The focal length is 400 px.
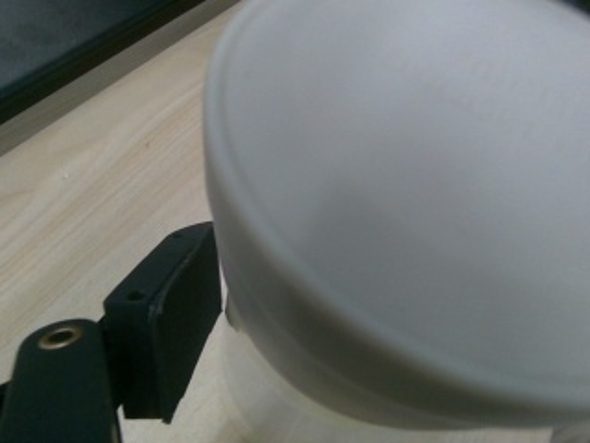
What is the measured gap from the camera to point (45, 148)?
176 mm

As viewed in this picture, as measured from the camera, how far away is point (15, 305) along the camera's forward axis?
140 mm

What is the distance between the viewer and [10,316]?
138 millimetres

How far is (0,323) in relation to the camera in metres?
0.136
